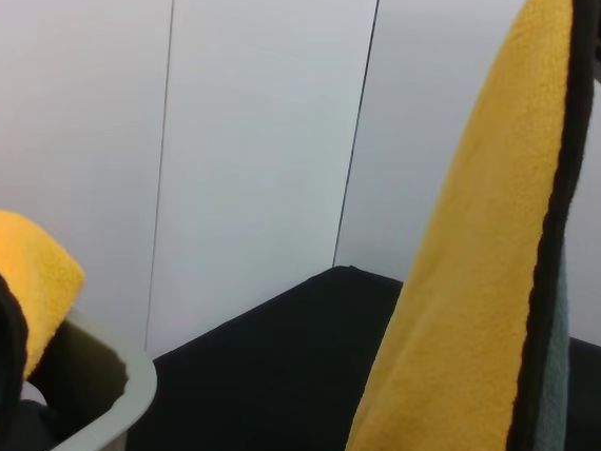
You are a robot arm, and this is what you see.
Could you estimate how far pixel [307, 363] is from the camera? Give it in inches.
24.7
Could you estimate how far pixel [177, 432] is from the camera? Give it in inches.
19.3
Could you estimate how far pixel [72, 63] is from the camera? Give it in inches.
18.0
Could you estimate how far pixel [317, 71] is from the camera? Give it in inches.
30.1
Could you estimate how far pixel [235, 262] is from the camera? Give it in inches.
27.8
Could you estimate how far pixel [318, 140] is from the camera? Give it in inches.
31.9
